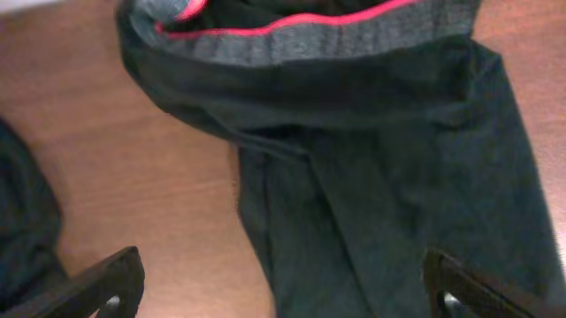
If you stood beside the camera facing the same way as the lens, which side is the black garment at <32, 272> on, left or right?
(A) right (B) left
(B)
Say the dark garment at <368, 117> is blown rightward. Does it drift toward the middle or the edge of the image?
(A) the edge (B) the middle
(A)
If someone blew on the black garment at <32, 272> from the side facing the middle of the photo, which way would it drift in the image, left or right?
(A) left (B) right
(A)
